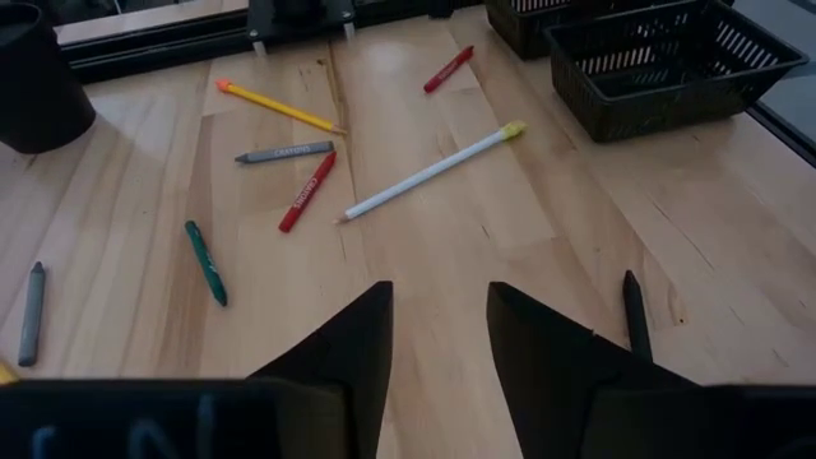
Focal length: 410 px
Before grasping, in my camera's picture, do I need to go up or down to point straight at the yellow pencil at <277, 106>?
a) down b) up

b)

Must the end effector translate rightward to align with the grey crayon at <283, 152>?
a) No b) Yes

a)

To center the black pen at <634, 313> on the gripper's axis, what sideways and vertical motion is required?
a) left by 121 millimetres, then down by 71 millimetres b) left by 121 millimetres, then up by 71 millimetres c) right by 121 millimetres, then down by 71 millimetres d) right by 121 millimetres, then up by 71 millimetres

c)

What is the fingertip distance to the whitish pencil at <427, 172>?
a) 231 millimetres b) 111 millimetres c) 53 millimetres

a)

